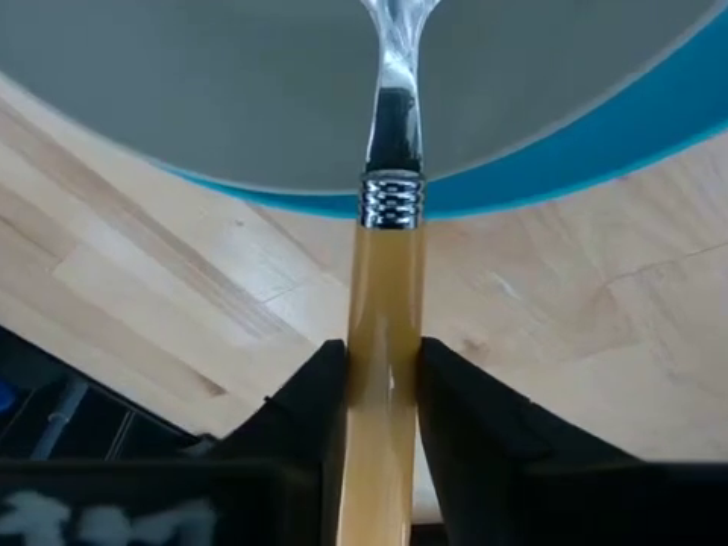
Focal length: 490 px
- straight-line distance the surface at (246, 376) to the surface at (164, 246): 11 cm
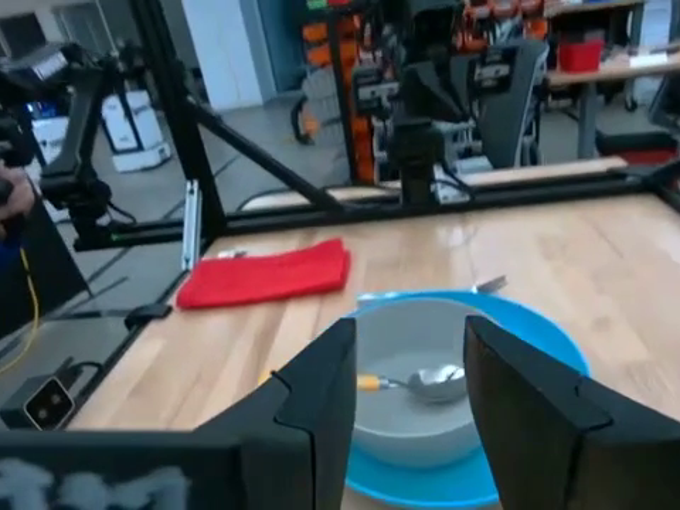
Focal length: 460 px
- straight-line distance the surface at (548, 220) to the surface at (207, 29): 545 cm
